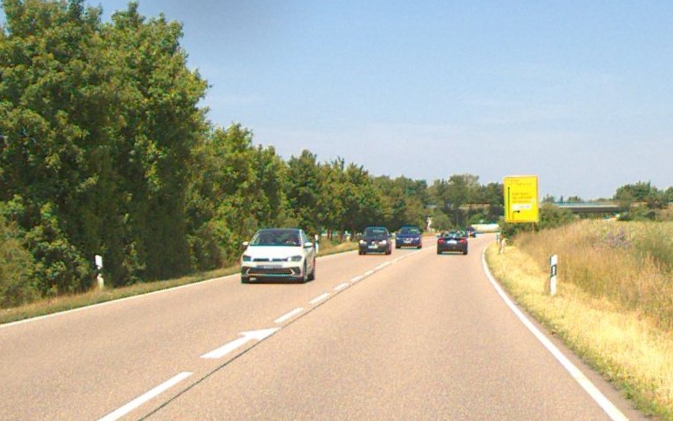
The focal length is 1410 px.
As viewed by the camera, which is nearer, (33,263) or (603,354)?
(603,354)

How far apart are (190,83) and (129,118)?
511cm

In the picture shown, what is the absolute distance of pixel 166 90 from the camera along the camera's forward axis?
128 ft

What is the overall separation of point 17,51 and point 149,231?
966 centimetres

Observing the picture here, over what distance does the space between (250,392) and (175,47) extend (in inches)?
1178

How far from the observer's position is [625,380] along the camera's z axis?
13.8 m

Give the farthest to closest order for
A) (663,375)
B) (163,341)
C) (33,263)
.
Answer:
(33,263) > (163,341) > (663,375)

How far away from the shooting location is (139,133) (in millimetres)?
38275

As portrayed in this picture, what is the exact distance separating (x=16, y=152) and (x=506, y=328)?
14.7 meters

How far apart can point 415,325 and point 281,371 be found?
742cm

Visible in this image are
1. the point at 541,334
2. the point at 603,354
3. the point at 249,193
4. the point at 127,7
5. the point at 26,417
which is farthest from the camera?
the point at 249,193

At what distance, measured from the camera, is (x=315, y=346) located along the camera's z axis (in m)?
18.4

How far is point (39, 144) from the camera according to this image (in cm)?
3236

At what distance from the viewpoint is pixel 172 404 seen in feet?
40.4

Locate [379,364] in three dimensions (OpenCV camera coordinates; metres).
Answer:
(0.49, 1.65, 15.77)

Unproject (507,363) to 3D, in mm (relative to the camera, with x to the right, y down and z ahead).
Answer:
(1940, 1664, 15852)

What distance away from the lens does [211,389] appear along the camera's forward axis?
1339cm

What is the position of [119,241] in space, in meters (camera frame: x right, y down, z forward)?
(-5.65, 0.76, 37.60)

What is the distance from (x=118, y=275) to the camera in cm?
3738

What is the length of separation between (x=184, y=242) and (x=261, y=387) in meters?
33.5

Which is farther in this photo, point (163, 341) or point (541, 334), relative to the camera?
point (541, 334)

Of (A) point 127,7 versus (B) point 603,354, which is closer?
(B) point 603,354

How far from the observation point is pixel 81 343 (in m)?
18.6
